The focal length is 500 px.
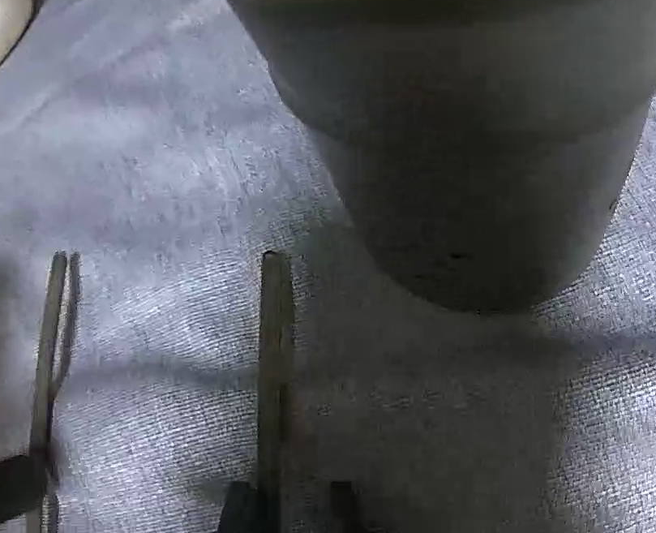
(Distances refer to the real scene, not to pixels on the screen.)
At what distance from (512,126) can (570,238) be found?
45 millimetres

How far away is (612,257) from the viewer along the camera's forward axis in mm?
124

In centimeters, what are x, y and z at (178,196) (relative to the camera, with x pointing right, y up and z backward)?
(-5.5, 2.7, -17.9)

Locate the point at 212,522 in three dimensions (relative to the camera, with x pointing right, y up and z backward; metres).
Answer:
(-0.032, -0.071, -0.124)

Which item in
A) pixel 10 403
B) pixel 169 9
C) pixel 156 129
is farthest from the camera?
pixel 169 9

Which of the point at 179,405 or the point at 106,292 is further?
the point at 106,292

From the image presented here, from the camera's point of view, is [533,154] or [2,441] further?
[2,441]

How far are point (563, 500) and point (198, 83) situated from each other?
0.21 m

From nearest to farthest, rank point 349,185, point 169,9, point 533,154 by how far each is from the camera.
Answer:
point 533,154 < point 349,185 < point 169,9

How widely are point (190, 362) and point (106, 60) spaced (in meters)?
0.20

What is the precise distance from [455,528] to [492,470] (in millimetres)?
17

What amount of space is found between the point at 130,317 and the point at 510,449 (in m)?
0.13

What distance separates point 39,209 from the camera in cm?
21.0

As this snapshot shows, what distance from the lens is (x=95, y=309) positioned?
6.71 inches

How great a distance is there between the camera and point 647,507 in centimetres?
9.4

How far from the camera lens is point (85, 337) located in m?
0.17

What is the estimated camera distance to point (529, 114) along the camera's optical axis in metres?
0.06

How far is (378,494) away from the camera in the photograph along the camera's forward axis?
11.6cm

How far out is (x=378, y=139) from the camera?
0.07 meters

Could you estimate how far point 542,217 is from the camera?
0.09 m

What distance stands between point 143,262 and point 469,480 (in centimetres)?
13.0

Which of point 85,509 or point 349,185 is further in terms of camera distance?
point 85,509

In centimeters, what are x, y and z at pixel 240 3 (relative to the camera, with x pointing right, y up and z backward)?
(-1.0, 3.4, -5.6)
